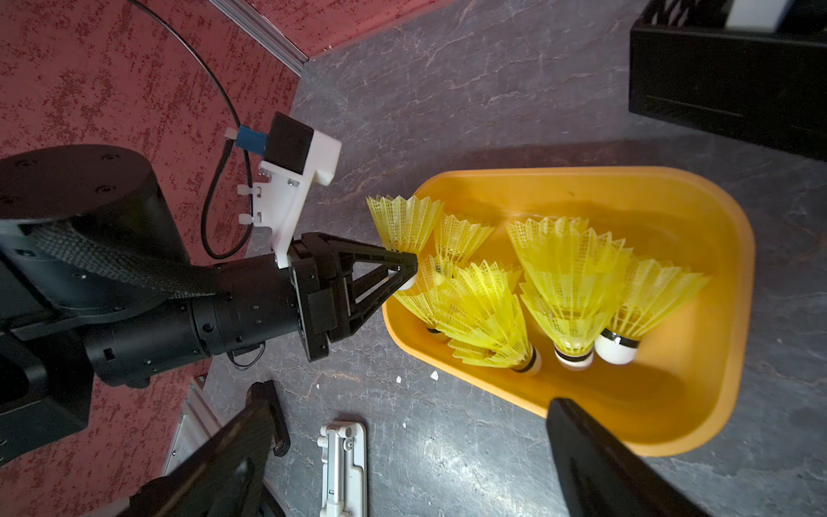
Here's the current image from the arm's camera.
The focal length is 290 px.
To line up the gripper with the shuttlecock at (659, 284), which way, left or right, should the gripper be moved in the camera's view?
Right.
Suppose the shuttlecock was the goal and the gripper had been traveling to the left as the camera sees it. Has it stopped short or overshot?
Overshot.
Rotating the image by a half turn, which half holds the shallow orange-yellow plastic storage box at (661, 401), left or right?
Left.
